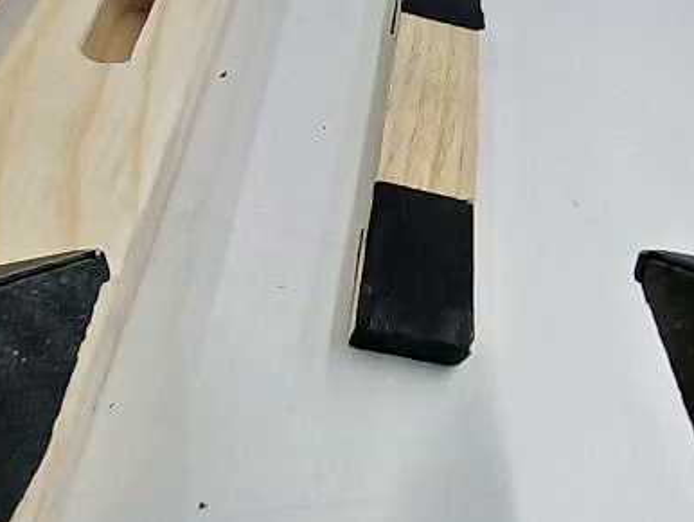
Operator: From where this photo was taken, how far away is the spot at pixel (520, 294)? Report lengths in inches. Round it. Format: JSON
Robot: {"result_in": 5}
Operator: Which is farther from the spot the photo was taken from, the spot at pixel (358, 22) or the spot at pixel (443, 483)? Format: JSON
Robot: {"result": "spot at pixel (358, 22)"}
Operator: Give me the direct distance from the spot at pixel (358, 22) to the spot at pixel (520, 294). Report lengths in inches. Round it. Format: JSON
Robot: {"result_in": 4}
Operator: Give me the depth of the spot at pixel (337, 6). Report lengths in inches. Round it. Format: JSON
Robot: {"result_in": 7}
